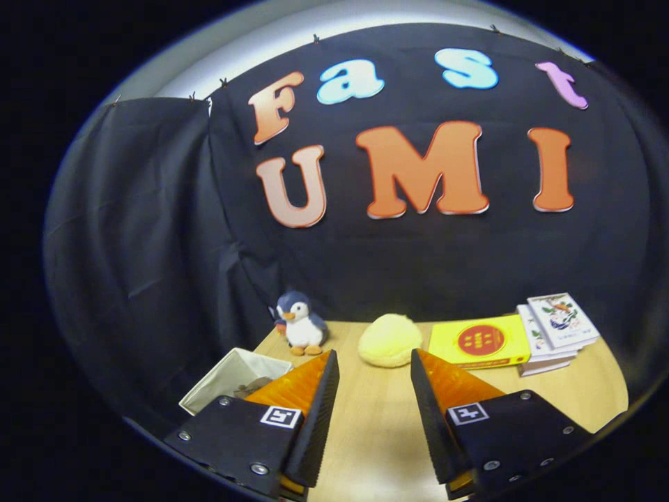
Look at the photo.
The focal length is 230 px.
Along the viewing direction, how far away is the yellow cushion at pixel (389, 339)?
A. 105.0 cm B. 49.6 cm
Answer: B. 49.6 cm
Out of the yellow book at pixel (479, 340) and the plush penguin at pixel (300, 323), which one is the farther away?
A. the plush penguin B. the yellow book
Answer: A. the plush penguin
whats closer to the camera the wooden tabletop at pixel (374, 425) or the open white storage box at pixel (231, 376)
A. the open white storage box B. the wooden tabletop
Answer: B. the wooden tabletop
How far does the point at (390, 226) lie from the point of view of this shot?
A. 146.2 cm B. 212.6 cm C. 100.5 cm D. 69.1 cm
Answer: D. 69.1 cm
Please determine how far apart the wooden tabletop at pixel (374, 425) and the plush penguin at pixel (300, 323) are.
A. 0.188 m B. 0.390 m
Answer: B. 0.390 m
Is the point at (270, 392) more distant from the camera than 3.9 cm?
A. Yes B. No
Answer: A. Yes
